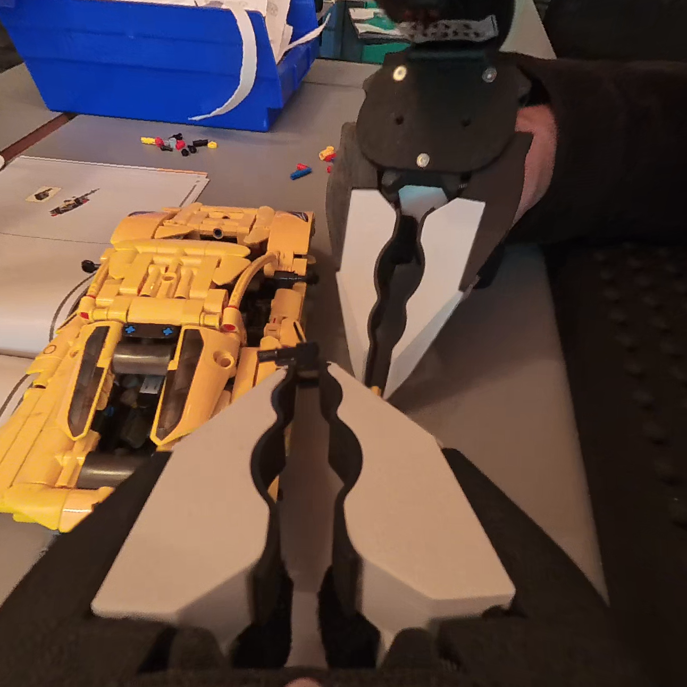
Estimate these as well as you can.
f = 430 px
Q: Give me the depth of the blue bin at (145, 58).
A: 18.4 inches
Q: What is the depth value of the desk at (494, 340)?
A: 11.2 inches
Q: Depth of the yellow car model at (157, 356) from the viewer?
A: 6.7 inches
